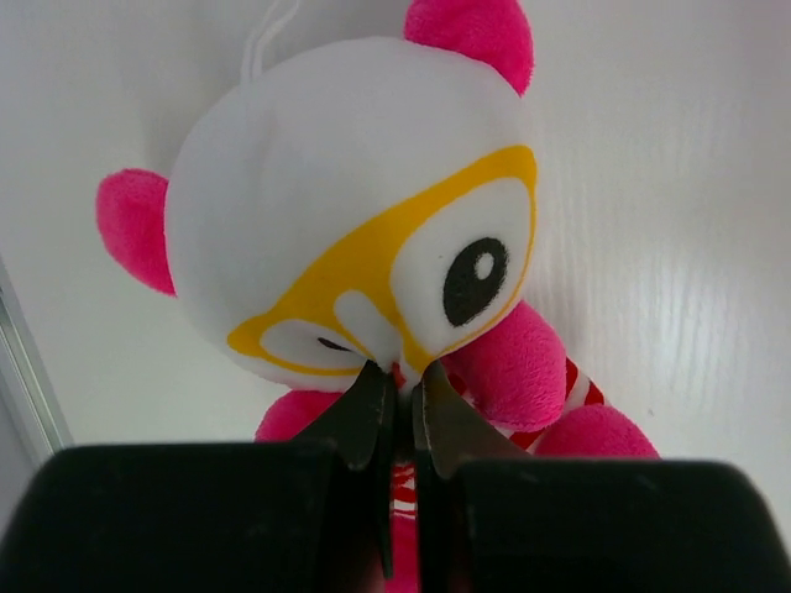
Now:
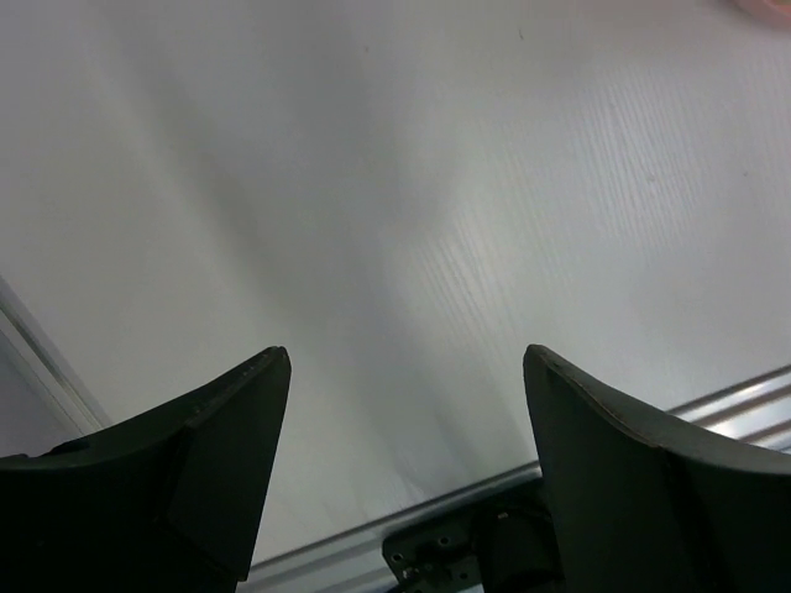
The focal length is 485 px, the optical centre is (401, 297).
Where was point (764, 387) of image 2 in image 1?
out of view
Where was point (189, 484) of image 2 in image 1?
on the gripper
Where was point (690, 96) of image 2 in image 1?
out of view
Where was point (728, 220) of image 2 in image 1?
out of view
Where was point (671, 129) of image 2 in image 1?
out of view
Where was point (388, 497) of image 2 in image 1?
out of view
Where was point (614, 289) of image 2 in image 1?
out of view
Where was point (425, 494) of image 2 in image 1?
out of view
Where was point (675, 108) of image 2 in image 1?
out of view
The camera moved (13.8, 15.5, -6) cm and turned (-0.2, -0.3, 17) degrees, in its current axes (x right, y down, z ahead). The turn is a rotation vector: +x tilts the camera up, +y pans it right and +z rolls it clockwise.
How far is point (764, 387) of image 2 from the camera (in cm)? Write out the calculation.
In image 1: out of view, so can't triangulate
Estimated depth ≈ 34.3 cm
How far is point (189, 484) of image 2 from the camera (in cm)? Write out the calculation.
In image 1: it moves with the camera, so can't triangulate
Estimated depth ≈ 8.3 cm
